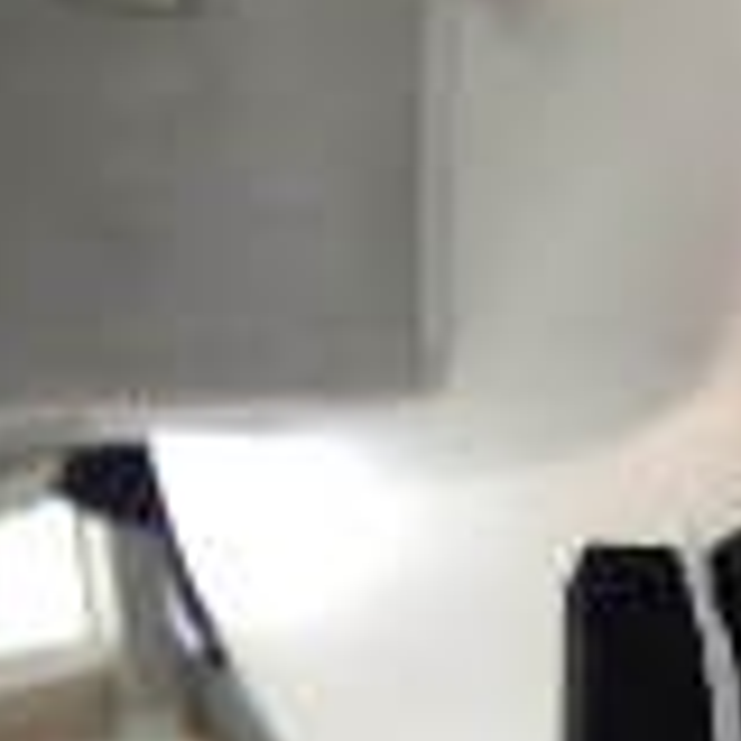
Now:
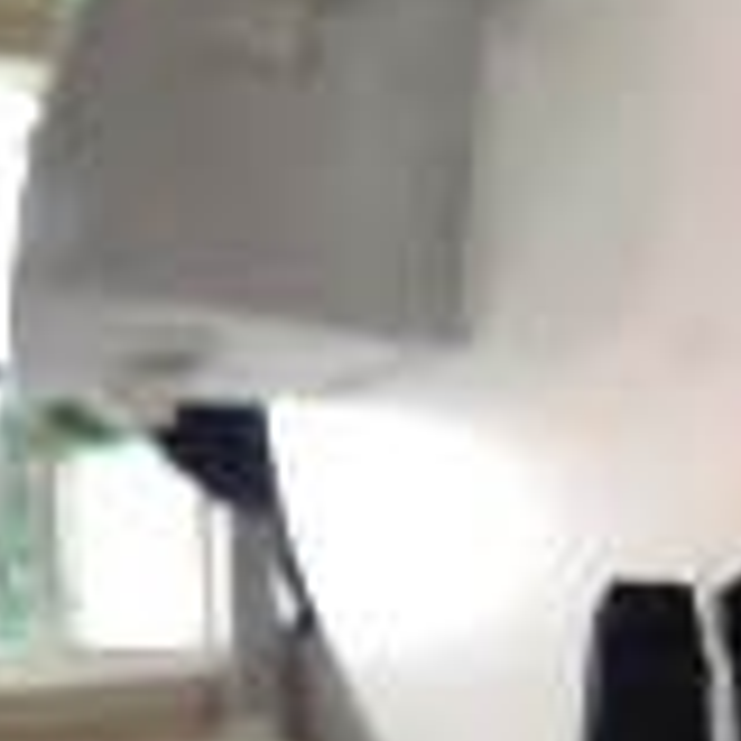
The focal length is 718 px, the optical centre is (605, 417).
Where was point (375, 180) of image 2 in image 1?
[298, 176]
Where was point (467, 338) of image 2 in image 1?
[434, 372]
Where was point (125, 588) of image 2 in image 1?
[3, 580]
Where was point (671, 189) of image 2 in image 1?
out of view
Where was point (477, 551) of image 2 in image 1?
[473, 664]
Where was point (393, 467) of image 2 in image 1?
[334, 540]
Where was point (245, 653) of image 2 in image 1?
[135, 643]
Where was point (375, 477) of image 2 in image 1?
[309, 548]
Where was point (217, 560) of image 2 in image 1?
[98, 547]
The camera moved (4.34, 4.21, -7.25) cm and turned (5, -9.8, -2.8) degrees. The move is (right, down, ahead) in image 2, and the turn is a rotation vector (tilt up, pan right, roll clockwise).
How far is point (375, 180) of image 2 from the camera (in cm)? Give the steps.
Match in image 1: (298, 176)
Lens distortion: too large to triangulate
Depth by eye ≈ 27.1 cm
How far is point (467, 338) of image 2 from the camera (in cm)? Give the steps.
Match in image 1: (434, 372)
Lens distortion: small
With the camera's turn undone = (434, 372) rotated by (-5, 9.8, 2.8) degrees = (561, 430)
Parallax in x = 561 − 467 = 94 px
Pixels from centre = 561 − 605 = -44 px
Depth = (focal length × move right − pixels from centre × move ahead) / parallax = (718 × 4.34 − (-44) × (-7.25)) / 94 = (3116.12 − 319) / 94 = 2797.12 / 94 = 29.8 cm
